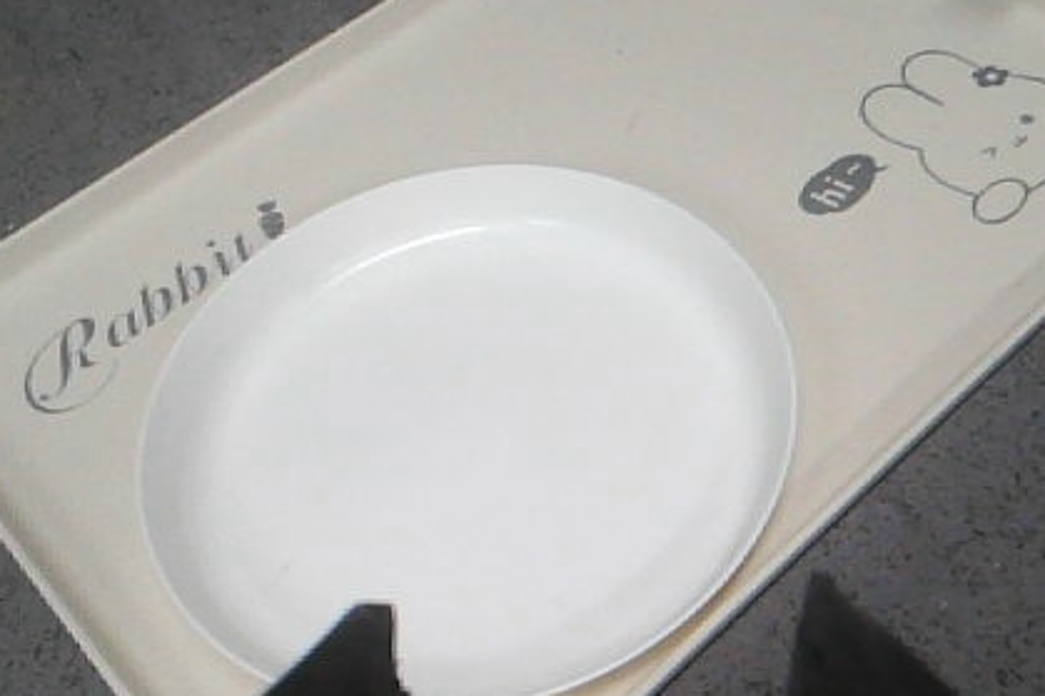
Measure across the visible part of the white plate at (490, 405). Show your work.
Real span ≈ 18.2 cm
Edges: (167, 366), (772, 503)
Span in the image = sqrt((772 - 167)^2 + (503 - 366)^2) = 620 px
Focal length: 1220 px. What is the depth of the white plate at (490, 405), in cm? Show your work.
Depth = focal length * real span / span in the image = 1220 * 18.2 / 620 = 35.8 cm
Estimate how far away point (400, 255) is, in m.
0.397
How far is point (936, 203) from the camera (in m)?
0.392
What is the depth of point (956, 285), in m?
0.372
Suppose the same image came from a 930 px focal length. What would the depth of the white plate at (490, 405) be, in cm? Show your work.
Depth = focal length * real span / span in the image = 930 * 18.2 / 620 = 27.3 cm
